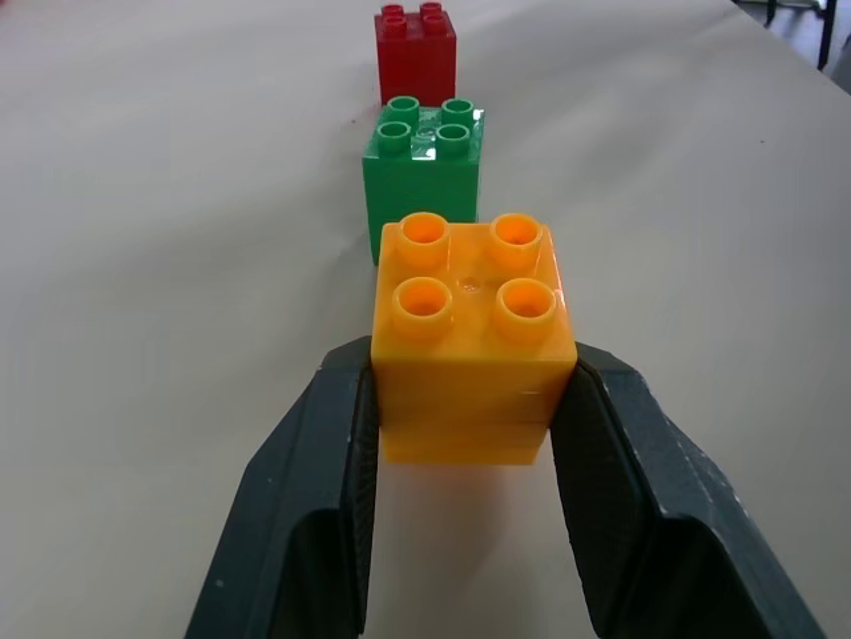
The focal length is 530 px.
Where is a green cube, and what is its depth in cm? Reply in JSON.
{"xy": [423, 152], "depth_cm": 14.5}
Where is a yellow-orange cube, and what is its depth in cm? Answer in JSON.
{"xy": [474, 346], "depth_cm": 8.3}
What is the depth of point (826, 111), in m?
0.22
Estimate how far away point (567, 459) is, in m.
0.09
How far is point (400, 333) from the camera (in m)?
0.08
